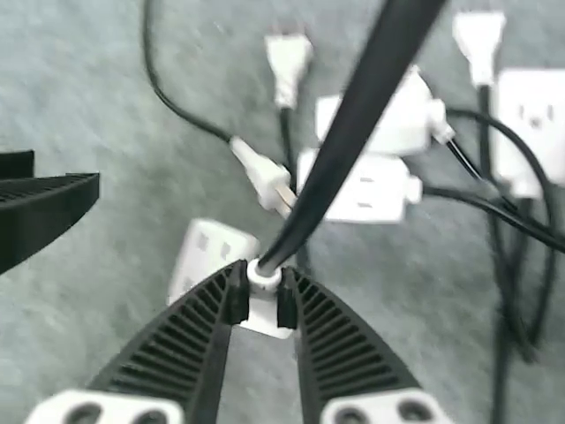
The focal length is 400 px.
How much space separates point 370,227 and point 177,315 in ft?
0.409

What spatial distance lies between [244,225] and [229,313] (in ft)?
0.343

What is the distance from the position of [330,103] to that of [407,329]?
0.377 ft

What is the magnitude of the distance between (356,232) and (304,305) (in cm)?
9.7

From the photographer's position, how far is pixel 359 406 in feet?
0.244

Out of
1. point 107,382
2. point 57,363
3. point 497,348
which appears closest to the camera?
point 107,382

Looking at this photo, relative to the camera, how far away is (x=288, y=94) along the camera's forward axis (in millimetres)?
216

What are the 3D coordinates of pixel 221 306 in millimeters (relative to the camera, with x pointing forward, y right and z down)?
(108, -15, 26)

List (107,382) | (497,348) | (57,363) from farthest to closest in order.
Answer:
(57,363) → (497,348) → (107,382)

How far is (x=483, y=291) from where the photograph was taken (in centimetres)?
18.6

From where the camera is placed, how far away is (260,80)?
22.9cm

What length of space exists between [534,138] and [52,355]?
0.270 meters

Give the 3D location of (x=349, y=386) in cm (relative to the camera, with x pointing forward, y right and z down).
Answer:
(8.3, 1.5, 3.7)

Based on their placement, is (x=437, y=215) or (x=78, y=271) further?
(x=78, y=271)

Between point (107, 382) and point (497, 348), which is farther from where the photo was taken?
point (497, 348)

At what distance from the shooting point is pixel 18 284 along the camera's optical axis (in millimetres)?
236

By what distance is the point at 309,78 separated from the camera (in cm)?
22.3

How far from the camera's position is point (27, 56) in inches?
10.47

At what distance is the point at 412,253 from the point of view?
0.639 ft

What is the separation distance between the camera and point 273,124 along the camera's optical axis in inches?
8.77

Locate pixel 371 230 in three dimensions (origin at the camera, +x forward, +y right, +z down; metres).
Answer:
(0.201, 0.047, 0.011)

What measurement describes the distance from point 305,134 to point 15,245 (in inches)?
5.64
